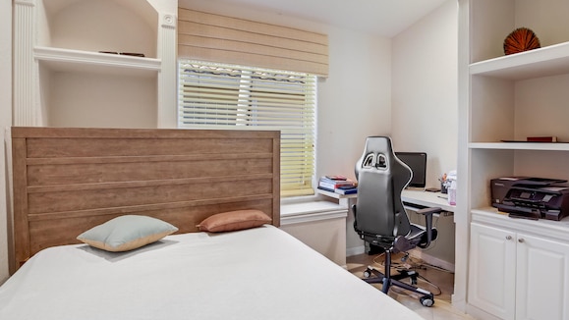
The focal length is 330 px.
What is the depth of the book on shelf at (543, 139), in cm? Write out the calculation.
Opposite edges: (526, 139), (557, 139)
Real size ~ 21.3 cm
Size in pixels = 557 - 526 = 31 px
Depth = focal length * real size / size in pixels = 330 * 21.3 / 31 = 226.7 cm
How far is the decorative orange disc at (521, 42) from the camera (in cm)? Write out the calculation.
Opposite edges: (502, 48), (539, 40)
Real size ~ 26.9 cm
Size in pixels = sqrt((539 - 502)**2 + (48 - 40)**2) = 38 px
Depth = focal length * real size / size in pixels = 330 * 26.9 / 38 = 233.6 cm
